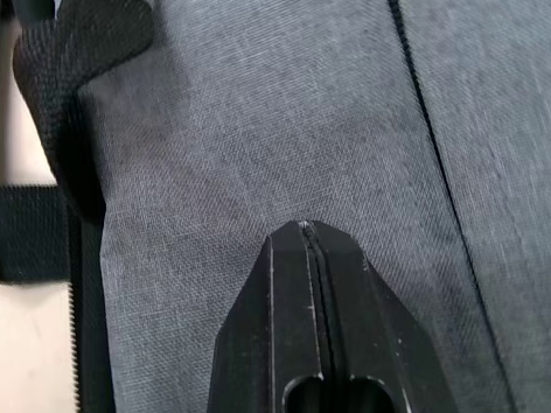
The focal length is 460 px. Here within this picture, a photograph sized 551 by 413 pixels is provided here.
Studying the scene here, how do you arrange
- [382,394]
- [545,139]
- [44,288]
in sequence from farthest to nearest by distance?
[44,288] → [545,139] → [382,394]

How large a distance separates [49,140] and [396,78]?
7.4 centimetres

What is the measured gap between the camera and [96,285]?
3.90 inches

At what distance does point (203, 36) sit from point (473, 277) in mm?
77

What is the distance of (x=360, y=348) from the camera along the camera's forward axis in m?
0.062

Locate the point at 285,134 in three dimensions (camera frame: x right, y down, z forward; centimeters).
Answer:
(0.2, -1.6, 10.0)

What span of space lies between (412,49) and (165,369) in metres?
0.083

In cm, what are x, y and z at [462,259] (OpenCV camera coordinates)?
(3.5, 1.0, 8.8)

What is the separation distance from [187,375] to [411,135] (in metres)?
0.067

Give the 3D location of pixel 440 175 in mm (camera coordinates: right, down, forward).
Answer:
(33, -6, 92)

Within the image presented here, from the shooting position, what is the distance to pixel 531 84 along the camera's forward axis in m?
0.086

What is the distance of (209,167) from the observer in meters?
0.103

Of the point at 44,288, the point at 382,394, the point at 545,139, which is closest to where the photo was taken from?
the point at 382,394

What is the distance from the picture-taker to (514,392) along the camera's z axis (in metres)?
0.082

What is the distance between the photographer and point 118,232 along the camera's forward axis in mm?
99

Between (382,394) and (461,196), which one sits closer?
(382,394)

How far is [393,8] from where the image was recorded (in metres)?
0.095

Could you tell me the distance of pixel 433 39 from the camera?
0.091 metres

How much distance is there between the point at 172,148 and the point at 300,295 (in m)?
0.048

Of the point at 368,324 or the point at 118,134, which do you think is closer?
the point at 368,324

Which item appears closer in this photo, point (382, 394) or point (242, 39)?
point (382, 394)

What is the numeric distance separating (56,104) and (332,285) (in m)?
0.066

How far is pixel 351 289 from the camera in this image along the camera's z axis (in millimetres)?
71
